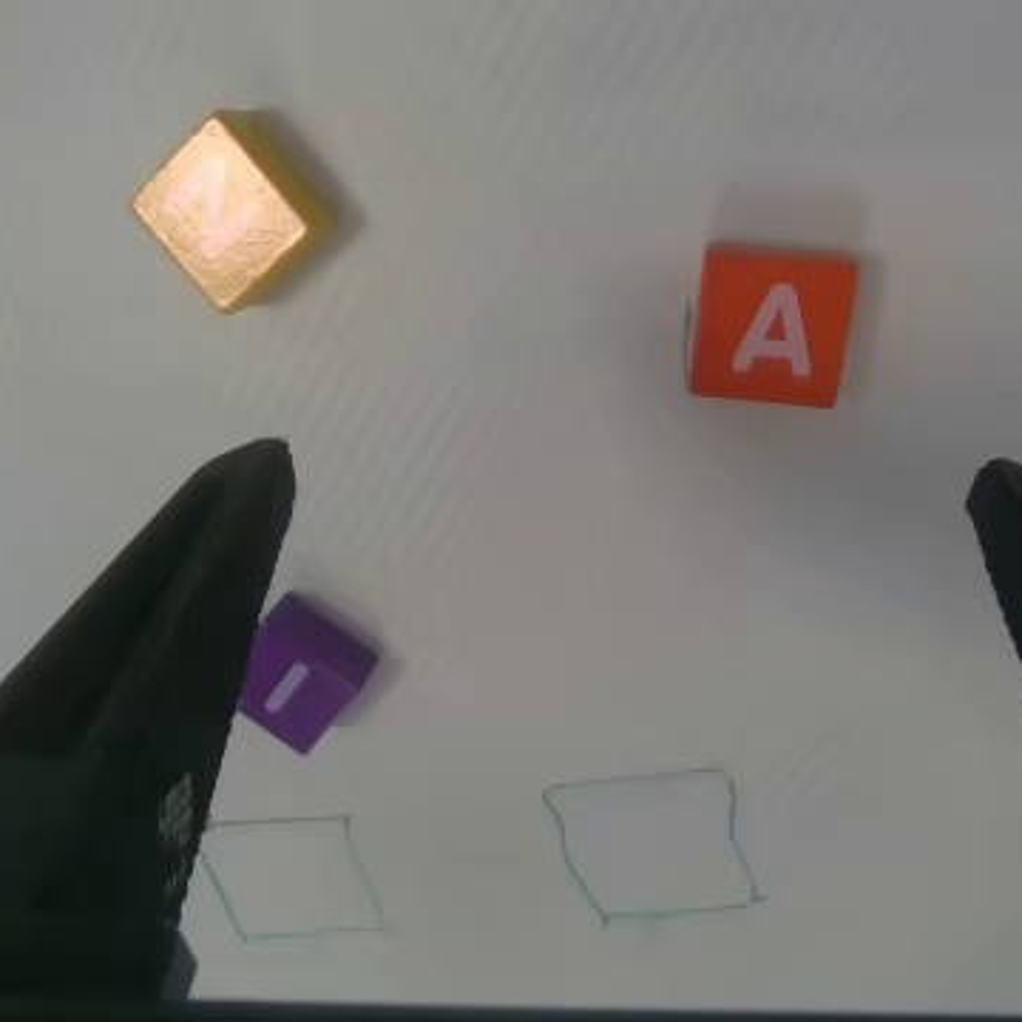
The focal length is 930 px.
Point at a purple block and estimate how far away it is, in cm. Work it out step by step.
Pixel: (310, 657)
Opposite edges: (262, 724), (335, 622)
Size in pixels = sqrt((335 - 262)^2 + (724 - 622)^2) = 125 px
Actual size: about 3.1 cm
Distance = focal length * actual size / size in pixels = 930 * 3.1 / 125 = 23.1 cm
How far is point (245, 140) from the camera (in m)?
0.18
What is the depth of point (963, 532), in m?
0.21
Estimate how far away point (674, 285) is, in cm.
19.6
